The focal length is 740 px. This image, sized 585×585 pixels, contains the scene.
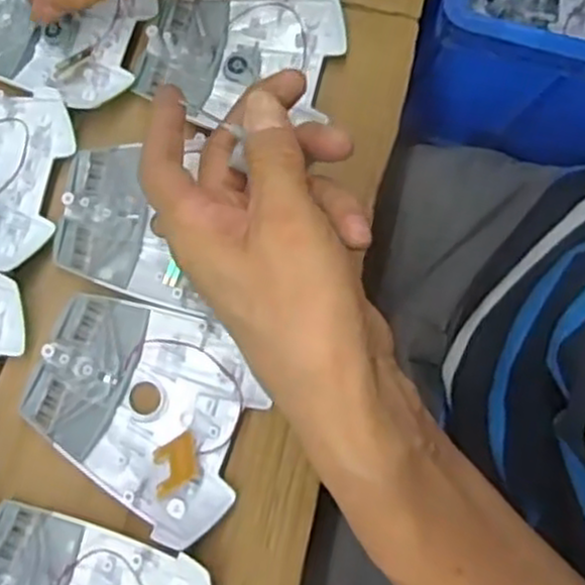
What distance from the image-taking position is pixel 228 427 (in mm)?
372

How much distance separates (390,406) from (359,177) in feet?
0.553

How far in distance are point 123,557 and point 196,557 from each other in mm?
33

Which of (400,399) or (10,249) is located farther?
(10,249)

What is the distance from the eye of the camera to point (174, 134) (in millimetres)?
325

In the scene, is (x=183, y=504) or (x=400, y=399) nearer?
(x=400, y=399)

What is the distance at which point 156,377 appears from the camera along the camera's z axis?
38.4 cm

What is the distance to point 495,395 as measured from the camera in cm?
47.4

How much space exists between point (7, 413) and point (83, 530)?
0.222ft

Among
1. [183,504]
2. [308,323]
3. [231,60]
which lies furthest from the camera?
[231,60]

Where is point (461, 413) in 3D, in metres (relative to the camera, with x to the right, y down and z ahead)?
(0.096, 0.067, 0.491)

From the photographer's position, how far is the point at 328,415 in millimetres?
274

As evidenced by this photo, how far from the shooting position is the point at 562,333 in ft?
1.403

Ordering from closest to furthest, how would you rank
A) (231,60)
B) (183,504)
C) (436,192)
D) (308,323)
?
(308,323), (183,504), (231,60), (436,192)

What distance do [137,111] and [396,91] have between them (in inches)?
5.93

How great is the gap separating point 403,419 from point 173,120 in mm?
155

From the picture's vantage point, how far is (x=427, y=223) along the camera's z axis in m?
0.554

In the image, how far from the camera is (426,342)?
52.9 cm

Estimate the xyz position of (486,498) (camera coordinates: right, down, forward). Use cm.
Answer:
(7.1, 7.6, 32.5)

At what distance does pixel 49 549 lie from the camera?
355 millimetres

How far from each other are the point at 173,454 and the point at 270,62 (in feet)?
0.723

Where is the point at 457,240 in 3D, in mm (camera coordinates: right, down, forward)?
(111, -40, 550)
